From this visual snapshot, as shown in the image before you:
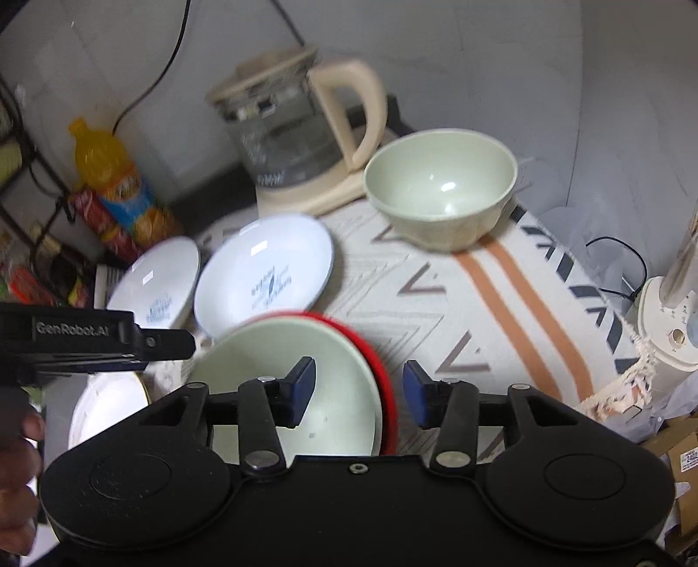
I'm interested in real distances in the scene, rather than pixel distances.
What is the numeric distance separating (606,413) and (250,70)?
1.656 feet

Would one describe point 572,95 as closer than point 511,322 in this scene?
No

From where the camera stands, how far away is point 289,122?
318 millimetres

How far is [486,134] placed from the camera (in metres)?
0.625

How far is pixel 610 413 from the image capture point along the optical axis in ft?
0.672

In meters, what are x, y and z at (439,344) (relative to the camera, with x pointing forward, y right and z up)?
(0.265, 0.068, -0.049)

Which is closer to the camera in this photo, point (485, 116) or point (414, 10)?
point (414, 10)

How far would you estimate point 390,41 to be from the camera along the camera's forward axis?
427 millimetres

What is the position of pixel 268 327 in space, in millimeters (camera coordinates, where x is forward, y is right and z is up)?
(189, -55, -25)

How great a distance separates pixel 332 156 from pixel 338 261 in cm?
13.0

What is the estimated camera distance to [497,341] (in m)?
0.251

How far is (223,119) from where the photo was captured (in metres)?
0.327

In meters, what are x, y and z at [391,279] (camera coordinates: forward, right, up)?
(0.316, 0.033, 0.007)

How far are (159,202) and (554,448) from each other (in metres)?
0.554

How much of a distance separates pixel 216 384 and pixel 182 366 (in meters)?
0.184

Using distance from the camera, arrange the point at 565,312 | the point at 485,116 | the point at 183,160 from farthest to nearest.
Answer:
the point at 485,116 → the point at 183,160 → the point at 565,312

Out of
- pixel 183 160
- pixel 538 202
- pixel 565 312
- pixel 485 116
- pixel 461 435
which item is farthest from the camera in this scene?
pixel 538 202

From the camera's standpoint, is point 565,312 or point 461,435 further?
point 565,312

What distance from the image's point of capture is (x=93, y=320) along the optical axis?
4.13 inches

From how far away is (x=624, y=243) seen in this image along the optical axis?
69.3 centimetres

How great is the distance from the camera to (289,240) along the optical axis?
1.234ft

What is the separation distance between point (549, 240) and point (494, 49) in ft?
1.536

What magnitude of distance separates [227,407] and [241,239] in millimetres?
336
